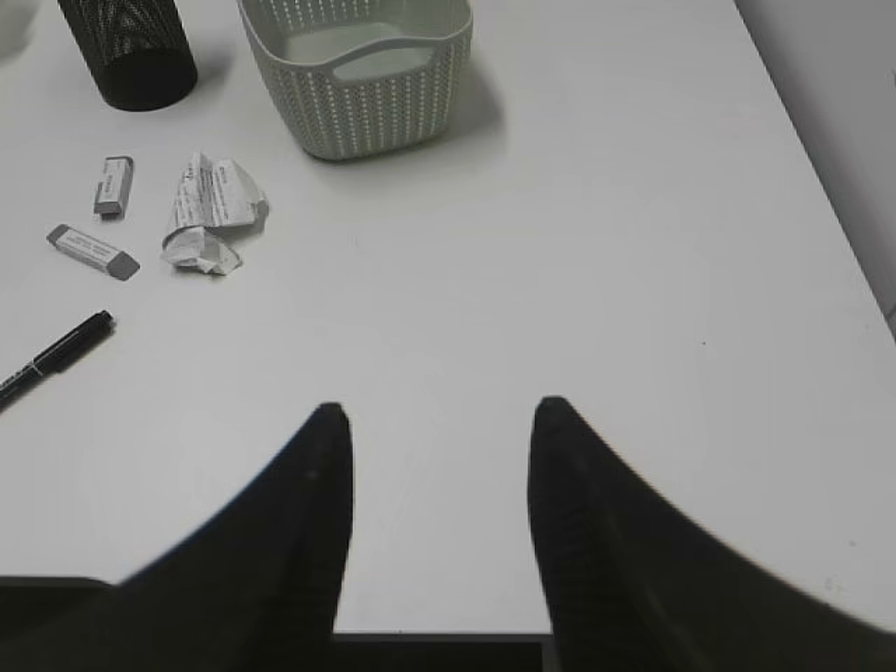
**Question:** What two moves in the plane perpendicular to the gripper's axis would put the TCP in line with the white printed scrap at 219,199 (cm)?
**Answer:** 14.0 left, 4.7 down

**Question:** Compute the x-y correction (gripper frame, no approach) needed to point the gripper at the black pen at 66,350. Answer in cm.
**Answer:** 21.2 left, 11.2 down

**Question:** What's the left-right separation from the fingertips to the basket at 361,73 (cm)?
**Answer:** 4.9 left

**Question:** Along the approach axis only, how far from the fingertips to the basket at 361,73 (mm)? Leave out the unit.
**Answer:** 406

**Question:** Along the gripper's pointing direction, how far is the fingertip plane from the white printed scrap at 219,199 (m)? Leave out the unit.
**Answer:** 0.342

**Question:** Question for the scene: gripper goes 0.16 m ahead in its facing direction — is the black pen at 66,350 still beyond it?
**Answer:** Yep.

